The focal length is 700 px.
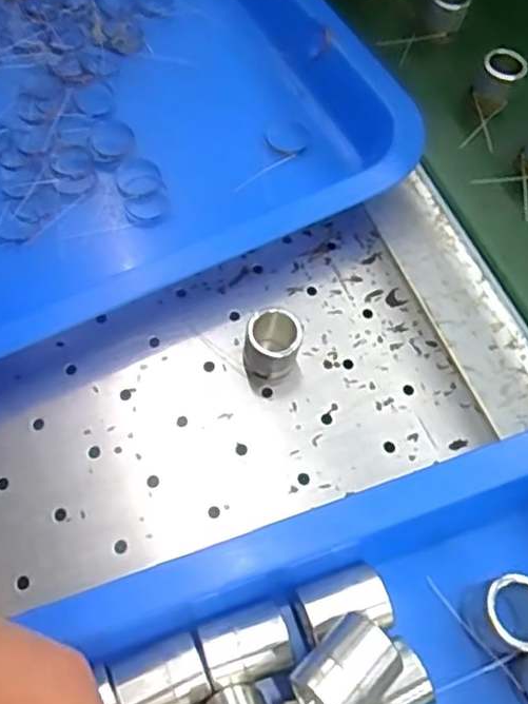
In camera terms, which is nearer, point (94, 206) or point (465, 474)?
point (465, 474)

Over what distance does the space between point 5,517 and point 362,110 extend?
25.1 cm

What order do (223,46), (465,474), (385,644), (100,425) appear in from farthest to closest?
(223,46) > (100,425) > (465,474) > (385,644)

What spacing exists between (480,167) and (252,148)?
123 mm

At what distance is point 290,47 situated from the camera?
1.191 ft

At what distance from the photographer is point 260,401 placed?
1.034 feet

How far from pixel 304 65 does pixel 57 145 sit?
13.8 cm

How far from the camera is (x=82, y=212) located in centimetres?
33.8

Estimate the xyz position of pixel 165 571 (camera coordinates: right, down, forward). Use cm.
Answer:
(-3.5, 7.5, 25.4)

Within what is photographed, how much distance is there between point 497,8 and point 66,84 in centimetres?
26.6

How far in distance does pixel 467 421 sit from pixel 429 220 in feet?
0.339

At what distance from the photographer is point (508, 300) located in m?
0.350

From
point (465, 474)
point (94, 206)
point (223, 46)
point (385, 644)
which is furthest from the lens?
point (223, 46)

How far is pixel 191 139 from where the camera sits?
1.169 feet

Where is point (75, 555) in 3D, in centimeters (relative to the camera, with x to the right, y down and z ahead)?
(-7.5, 7.9, 28.4)

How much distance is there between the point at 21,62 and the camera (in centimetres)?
36.7

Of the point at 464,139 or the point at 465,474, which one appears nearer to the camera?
the point at 465,474

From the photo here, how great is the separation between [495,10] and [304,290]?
233 millimetres

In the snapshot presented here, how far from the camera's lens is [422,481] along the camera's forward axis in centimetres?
27.3

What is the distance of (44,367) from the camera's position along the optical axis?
31.4 centimetres

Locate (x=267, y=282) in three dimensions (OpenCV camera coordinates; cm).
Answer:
(0.1, -3.4, 33.7)

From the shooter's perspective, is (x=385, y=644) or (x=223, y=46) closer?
(x=385, y=644)

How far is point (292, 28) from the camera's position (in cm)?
35.9
